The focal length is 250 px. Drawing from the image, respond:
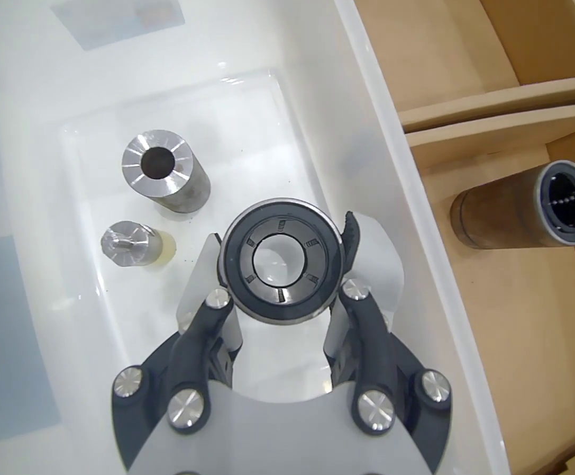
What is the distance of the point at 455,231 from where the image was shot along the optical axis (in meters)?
0.198

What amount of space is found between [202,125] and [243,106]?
0.035 metres

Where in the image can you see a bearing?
[282,283]

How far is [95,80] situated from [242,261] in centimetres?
16.7

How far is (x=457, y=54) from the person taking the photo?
0.212m

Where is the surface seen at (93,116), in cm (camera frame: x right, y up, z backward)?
(-14.6, 9.1, -18.5)

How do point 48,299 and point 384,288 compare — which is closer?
point 384,288

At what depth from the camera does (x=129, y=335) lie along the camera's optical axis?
0.178 meters

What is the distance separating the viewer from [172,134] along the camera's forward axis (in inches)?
5.46

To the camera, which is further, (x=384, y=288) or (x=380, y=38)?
(x=380, y=38)

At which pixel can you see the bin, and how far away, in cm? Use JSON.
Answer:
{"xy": [386, 140], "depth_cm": 9.9}

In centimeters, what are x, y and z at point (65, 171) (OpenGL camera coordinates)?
(-16.2, 4.8, -17.9)

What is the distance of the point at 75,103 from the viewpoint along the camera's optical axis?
0.573 feet

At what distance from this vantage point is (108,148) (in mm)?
185

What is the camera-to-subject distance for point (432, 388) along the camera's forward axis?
0.222 ft

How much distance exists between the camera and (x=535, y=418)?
0.194 metres

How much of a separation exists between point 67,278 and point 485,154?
0.338 m

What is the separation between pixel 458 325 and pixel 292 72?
0.184 m
